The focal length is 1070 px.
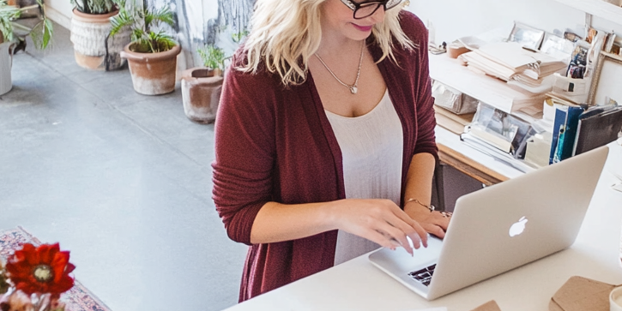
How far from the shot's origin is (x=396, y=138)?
2.36 m

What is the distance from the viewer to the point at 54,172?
4.72 meters

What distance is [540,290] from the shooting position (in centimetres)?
203

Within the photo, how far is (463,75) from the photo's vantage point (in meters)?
3.36

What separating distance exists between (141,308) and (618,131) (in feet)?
5.60

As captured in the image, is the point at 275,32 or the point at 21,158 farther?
the point at 21,158

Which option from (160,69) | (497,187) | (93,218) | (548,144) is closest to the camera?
(497,187)

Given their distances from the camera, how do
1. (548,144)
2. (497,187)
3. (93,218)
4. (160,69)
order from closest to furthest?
(497,187) → (548,144) → (93,218) → (160,69)

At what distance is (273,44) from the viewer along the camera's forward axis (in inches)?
83.7

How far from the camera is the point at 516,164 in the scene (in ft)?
10.3

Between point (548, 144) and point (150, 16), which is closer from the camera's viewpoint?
point (548, 144)

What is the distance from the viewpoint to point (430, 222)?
7.38 ft

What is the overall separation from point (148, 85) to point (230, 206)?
331 centimetres

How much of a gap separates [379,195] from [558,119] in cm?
85

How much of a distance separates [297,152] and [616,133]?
126 centimetres

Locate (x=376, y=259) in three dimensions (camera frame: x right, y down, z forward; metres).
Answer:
(0.13, 0.21, 2.14)

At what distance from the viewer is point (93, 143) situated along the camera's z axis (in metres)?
4.99

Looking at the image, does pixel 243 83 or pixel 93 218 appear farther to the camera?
pixel 93 218

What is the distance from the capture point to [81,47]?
228 inches

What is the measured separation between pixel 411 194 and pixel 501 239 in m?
0.47

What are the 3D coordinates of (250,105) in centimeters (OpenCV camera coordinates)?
(-12, -10, 216)

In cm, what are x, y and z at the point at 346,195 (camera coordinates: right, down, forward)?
(8, 9, 232)

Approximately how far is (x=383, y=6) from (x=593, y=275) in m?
0.68
